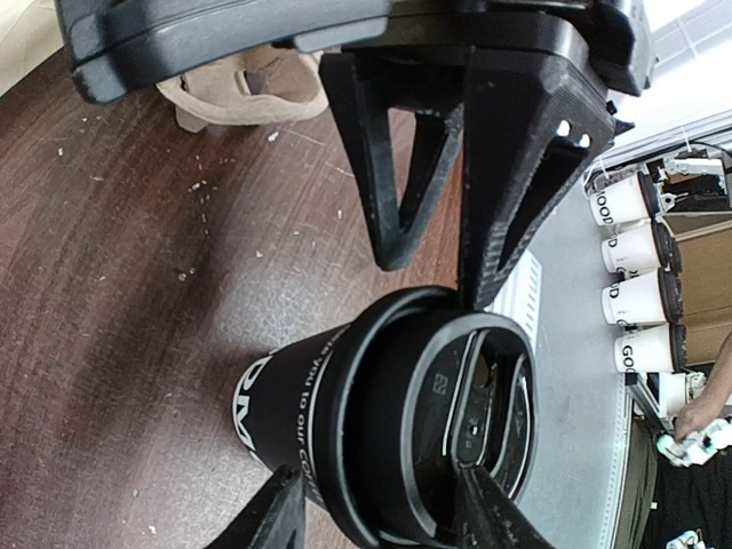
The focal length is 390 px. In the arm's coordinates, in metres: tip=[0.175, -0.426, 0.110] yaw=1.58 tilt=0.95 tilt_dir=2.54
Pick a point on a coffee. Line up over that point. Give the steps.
Coffee: at (378, 423)
Spot straight below the gripper: (380, 485)
Offset right in the image ≈ -0.009 m
Offset up in the image ≈ 0.018 m
Image right, in the arm's axes = (cos(yaw), sin(yaw)) = (cos(1.58), sin(1.58)) = (-0.009, 1.000)
Image up, in the arm's axes = (-sin(yaw), cos(yaw)) = (-1.000, -0.009)
Move = offset right × image right + offset up × image up = -0.009 × (-0.009, 1.000) + 0.018 × (-1.000, -0.009) = (-0.018, -0.009) m
New position = tip + move = (0.175, -0.426) + (-0.018, -0.009) = (0.157, -0.435) m
Length of the move = √((-0.018)² + (-0.009)²) = 0.02012 m
Lined up before the move (within 0.02 m)? 0.02012 ≥ 0.02, so no
